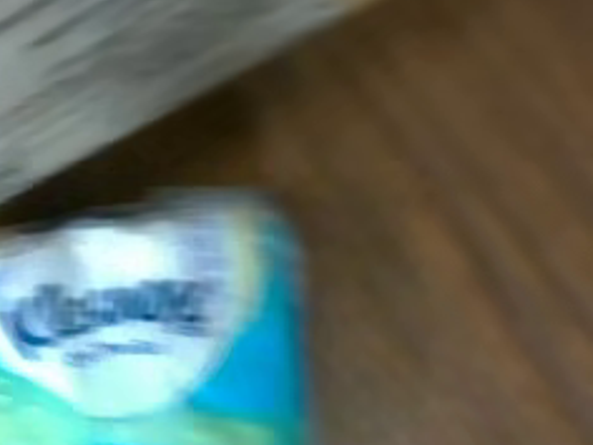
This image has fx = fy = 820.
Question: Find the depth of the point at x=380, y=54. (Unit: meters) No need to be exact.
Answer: 0.14 m.

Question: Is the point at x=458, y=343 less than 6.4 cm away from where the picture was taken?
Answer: No.

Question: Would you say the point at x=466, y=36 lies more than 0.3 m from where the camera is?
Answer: No.

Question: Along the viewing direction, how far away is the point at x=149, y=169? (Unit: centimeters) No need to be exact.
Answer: 14 cm.

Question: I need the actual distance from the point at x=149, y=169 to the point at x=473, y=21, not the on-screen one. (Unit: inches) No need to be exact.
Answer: 2 in.

